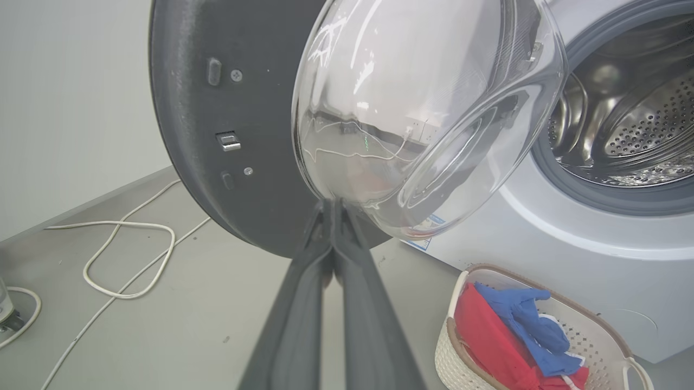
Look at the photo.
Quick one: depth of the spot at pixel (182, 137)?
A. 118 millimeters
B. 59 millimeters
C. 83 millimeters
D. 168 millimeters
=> D.
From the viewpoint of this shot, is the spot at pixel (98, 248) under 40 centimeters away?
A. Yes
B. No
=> B.
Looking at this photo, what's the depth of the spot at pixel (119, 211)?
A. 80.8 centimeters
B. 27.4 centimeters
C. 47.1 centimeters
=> A.
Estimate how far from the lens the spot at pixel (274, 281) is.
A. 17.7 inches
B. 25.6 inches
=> B.
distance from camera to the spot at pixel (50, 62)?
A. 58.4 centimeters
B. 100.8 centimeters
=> A.
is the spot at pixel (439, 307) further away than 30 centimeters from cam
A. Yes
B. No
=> A.
